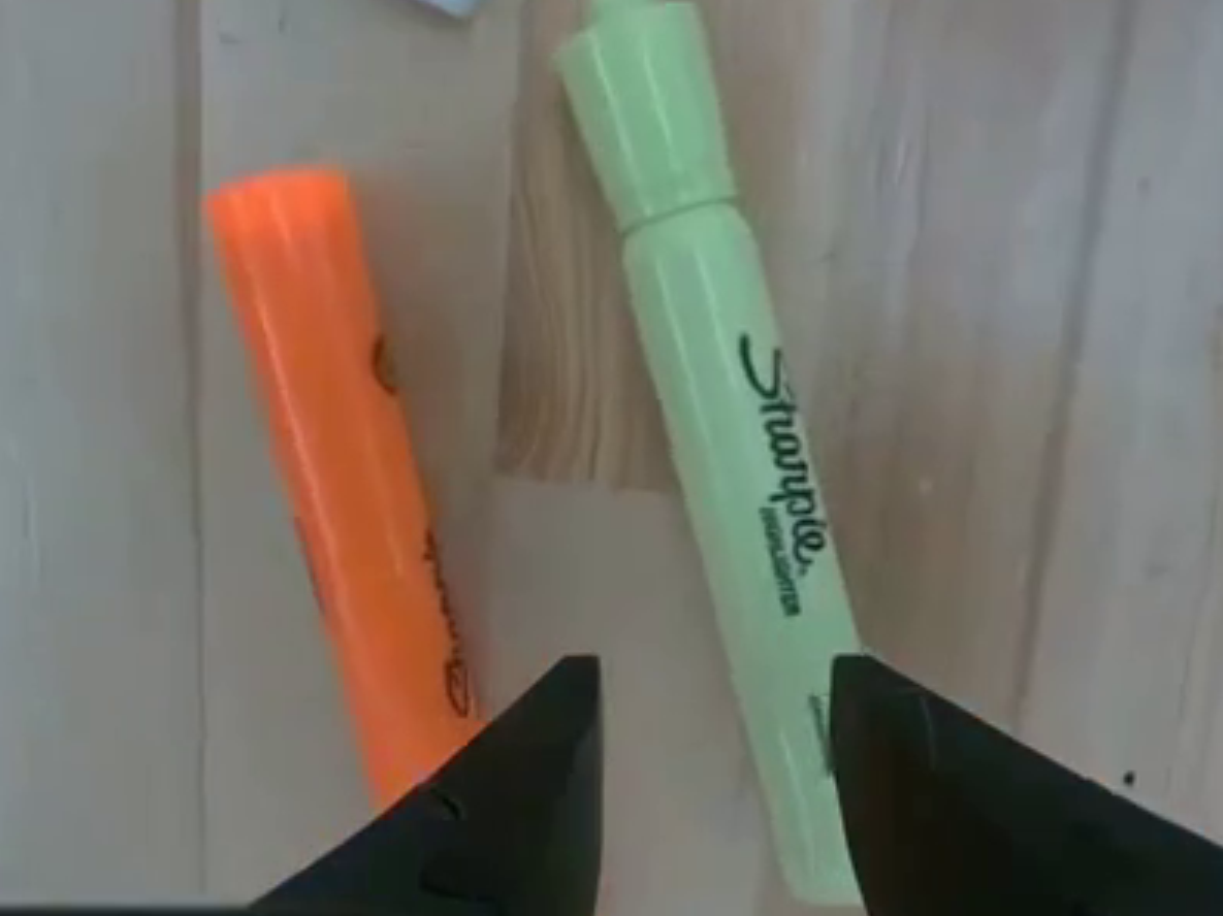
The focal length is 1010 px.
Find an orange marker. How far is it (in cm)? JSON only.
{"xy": [335, 484], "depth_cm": 13.0}
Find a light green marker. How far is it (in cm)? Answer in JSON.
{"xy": [729, 484], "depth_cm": 12.9}
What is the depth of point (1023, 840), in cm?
6.6
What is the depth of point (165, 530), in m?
0.149
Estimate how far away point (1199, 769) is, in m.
0.145
